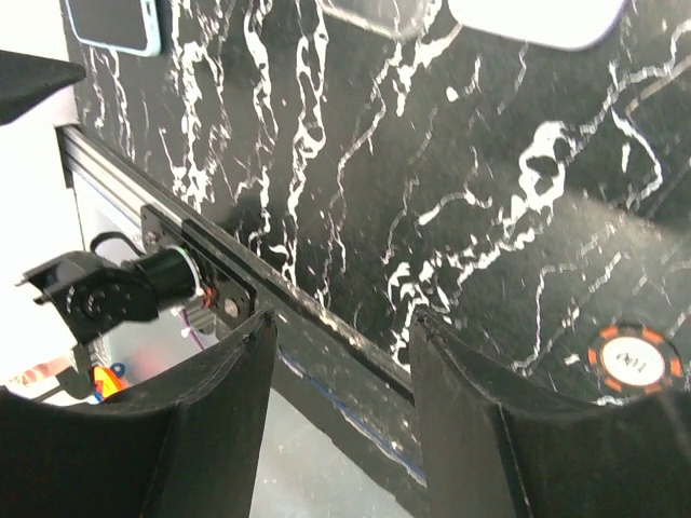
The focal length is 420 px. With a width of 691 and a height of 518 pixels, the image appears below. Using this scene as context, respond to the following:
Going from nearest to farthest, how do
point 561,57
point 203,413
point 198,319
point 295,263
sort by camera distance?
1. point 203,413
2. point 561,57
3. point 295,263
4. point 198,319

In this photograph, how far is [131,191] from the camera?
0.522 m

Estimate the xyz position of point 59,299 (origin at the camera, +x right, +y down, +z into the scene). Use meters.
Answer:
(-0.238, 0.030, 0.348)

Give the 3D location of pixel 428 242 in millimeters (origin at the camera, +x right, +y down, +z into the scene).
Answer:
(53, -14, 273)

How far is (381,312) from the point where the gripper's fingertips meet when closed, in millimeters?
176

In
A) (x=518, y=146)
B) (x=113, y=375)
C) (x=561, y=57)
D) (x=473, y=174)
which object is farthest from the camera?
(x=113, y=375)

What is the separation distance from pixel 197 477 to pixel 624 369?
229 mm

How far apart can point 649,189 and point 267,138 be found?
0.254 metres

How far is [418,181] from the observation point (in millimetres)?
262

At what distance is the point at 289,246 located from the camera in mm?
362

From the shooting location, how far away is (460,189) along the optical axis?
0.246 m

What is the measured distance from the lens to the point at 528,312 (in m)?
0.247

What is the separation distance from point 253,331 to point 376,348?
9.04 inches

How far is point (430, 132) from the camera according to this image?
0.245 m

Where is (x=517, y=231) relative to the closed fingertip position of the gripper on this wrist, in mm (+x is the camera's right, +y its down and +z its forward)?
(97, -37, 85)

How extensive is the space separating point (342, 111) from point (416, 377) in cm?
20.2

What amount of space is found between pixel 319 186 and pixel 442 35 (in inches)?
5.26

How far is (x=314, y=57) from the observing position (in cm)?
27.7

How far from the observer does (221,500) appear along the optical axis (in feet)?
0.281

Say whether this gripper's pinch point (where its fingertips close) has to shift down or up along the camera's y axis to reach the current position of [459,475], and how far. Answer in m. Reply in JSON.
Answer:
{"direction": "down", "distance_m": 0.023}

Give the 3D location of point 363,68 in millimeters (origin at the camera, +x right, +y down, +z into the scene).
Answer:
(11, -119, 258)

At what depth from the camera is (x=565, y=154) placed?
205mm

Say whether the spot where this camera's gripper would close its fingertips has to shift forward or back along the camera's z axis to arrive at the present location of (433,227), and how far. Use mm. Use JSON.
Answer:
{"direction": "forward", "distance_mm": 118}

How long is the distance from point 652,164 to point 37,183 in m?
0.711

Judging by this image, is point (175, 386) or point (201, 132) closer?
point (175, 386)

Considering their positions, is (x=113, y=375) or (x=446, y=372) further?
(x=113, y=375)
